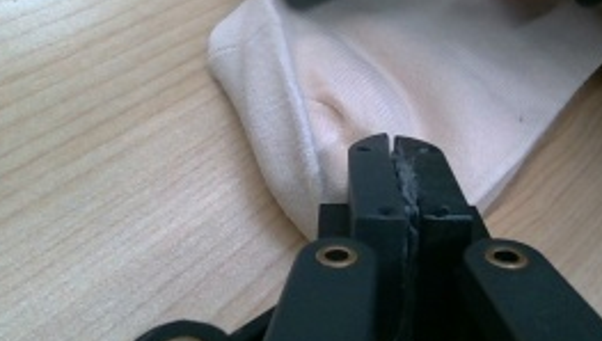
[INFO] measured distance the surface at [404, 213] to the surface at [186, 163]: 2 inches
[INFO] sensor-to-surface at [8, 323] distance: 4 inches
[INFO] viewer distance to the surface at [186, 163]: 4 inches
